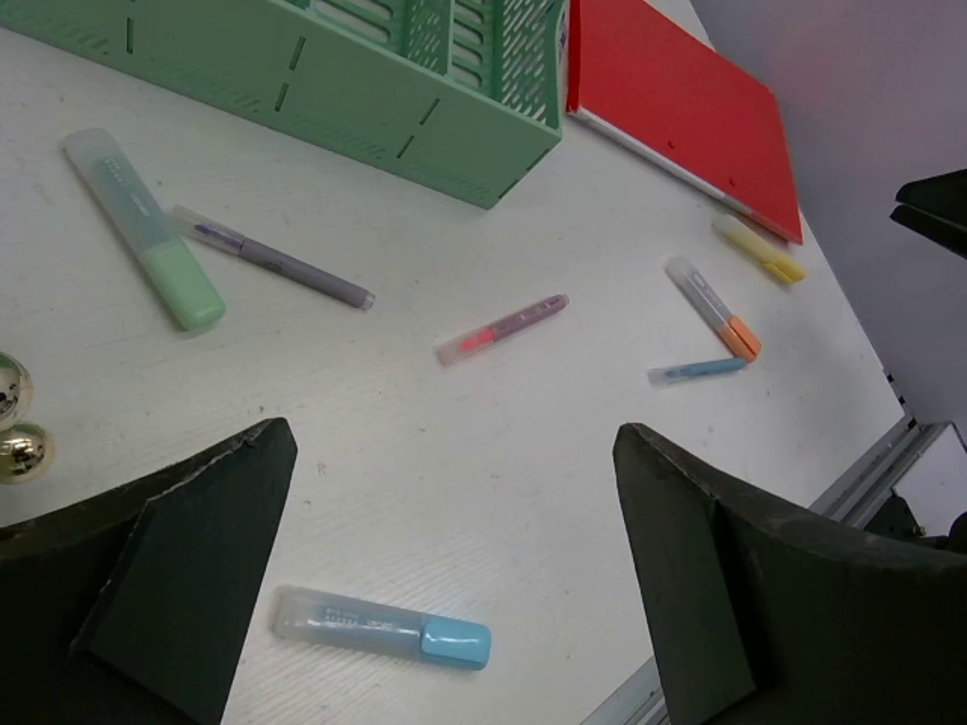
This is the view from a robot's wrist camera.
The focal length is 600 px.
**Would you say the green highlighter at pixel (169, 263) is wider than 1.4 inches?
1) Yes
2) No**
2)

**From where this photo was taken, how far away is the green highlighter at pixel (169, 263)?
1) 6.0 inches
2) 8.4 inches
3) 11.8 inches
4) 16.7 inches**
3)

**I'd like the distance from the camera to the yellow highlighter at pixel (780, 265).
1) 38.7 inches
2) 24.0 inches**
2)

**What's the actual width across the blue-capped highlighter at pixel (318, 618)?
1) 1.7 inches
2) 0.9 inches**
2)

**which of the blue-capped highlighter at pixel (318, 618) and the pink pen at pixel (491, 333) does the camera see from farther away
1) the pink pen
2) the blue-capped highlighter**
1)

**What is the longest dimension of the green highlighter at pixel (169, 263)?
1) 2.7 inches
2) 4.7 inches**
2)

